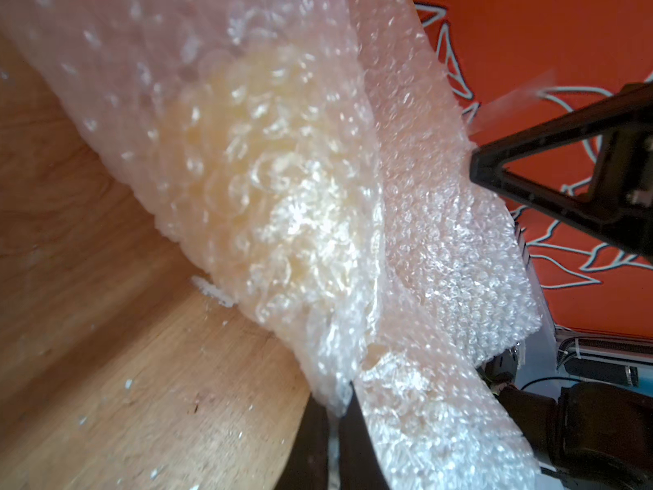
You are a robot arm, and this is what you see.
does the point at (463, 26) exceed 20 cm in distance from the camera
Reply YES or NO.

YES

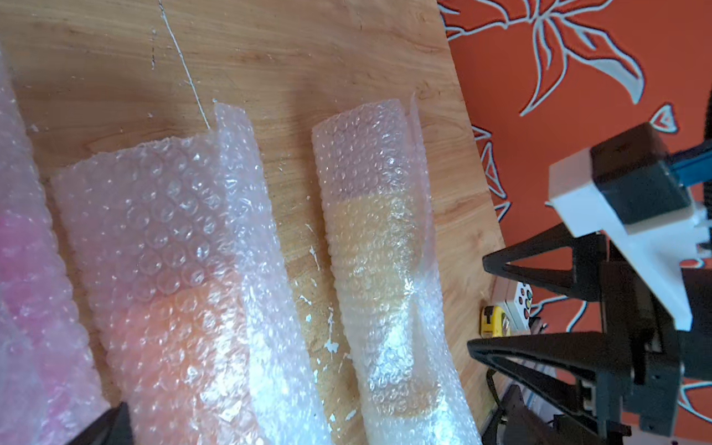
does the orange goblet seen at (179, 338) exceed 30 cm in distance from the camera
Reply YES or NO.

NO

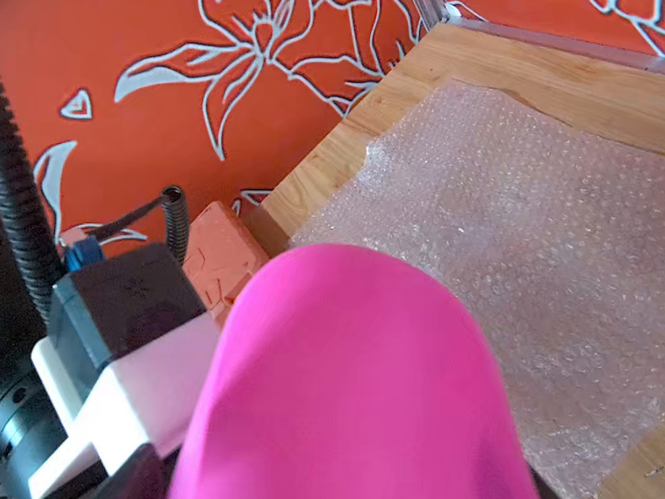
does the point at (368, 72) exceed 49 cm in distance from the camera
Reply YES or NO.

YES

